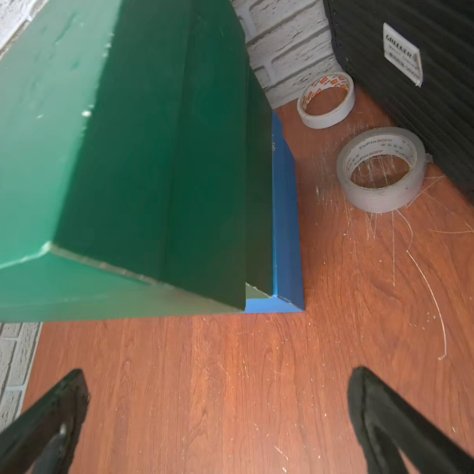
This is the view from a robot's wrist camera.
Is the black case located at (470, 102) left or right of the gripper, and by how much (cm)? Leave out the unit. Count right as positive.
20.2
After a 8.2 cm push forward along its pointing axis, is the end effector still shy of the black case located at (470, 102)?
yep
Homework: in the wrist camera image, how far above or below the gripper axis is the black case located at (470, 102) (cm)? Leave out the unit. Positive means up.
8.0
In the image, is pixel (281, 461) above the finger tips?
nope
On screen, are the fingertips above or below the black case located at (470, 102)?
below
